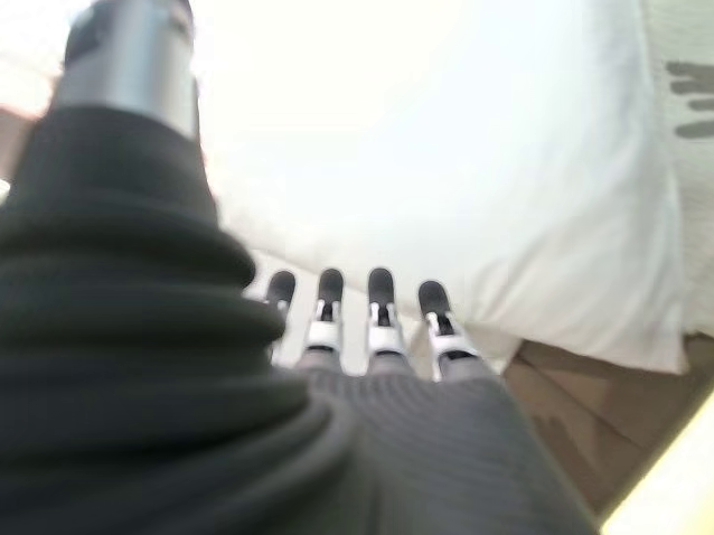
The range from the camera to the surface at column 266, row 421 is 5.6 cm.
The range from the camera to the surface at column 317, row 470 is 5.3 cm.
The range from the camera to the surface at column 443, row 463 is 6.6 cm.
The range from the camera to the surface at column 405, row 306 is 42.6 cm.
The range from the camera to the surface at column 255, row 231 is 76.6 cm.
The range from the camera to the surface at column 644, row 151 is 32.6 cm.
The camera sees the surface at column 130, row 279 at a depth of 4.8 cm.
